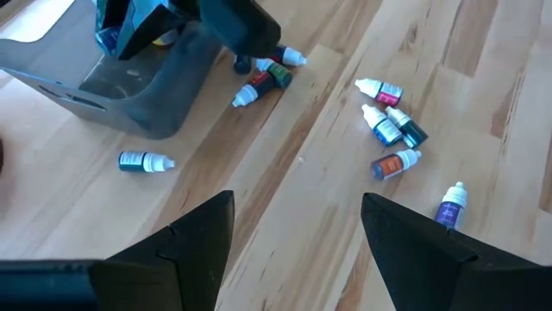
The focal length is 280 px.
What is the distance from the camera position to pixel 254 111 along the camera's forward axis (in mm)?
291

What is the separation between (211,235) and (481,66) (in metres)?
0.37

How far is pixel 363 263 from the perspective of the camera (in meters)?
0.24

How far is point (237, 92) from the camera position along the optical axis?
299 mm

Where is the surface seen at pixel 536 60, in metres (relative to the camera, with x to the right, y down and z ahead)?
(0.304, -0.114, 0.325)

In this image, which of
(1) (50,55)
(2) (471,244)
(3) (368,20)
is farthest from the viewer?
(3) (368,20)

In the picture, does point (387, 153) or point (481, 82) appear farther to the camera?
point (481, 82)

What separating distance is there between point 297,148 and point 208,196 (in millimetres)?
97

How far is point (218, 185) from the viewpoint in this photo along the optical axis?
0.853ft

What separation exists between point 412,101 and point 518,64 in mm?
146

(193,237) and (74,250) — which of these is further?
(74,250)

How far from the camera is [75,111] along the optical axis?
0.27 metres

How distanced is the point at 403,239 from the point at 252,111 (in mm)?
232

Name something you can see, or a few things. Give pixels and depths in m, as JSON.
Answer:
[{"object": "table", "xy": [297, 251], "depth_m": 0.239}]

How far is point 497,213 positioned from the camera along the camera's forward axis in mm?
255

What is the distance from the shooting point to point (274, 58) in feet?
1.00

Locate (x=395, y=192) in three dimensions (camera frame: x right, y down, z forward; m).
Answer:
(0.110, 0.032, 0.261)

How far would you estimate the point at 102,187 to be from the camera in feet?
0.84
